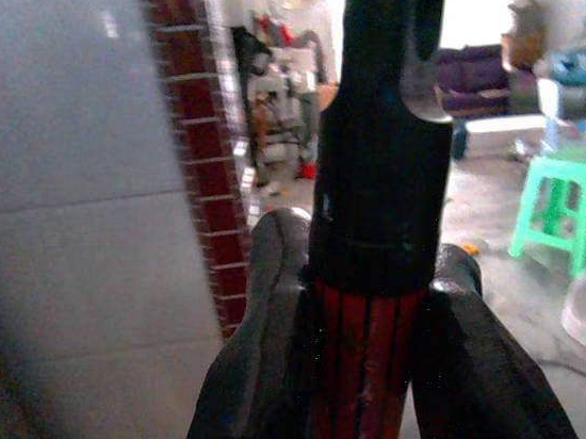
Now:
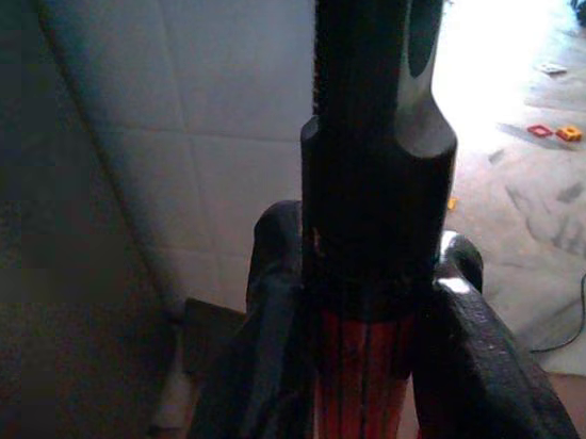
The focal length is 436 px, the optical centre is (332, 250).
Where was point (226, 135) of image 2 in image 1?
[144, 348]
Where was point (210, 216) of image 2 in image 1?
[141, 424]
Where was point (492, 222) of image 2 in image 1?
hidden
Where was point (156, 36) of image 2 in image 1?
[67, 283]
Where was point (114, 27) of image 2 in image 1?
[28, 283]
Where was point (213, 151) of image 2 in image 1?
[134, 364]
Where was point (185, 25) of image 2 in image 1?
[93, 269]
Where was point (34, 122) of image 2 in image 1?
out of view
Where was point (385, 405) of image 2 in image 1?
on the gripper
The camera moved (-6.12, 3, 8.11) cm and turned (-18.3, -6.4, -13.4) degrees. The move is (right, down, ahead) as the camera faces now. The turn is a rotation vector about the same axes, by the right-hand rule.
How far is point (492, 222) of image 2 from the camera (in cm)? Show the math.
In image 1: hidden, so can't triangulate
Depth by eye ≈ 123.3 cm
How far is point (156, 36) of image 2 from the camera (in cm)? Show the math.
In image 1: (67, 283)
Lens distortion: small
Corrected for the turn = (67, 283) rotated by (18.3, 6.4, 13.4) degrees = (135, 88)
Disparity in y = 88 − 36 = 52 px
Pixels from centre = 88 − 250 = -162 px
Depth = (focal length × move down − pixels from centre × move ahead) / disparity = (436 × 3 − (-162) × 8.11) / 52 = (1308 − (-1313.82)) / 52 = 2621.82 / 52 = 50.4 cm
